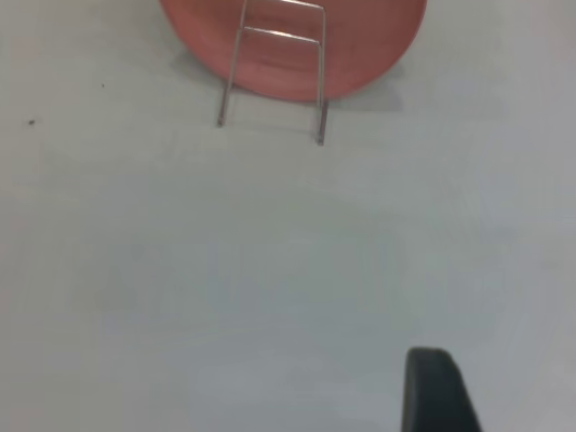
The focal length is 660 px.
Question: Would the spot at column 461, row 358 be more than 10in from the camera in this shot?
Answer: yep

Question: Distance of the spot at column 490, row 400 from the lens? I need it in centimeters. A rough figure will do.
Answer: About 45cm from the camera.

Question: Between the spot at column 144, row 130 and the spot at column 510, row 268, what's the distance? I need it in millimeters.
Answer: Somewhere around 308mm.

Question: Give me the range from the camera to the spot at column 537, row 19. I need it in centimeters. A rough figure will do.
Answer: It's about 65cm away.

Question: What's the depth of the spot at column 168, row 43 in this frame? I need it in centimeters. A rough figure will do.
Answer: Around 59cm.

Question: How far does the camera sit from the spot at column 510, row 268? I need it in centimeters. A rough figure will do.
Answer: Its depth is about 50cm.

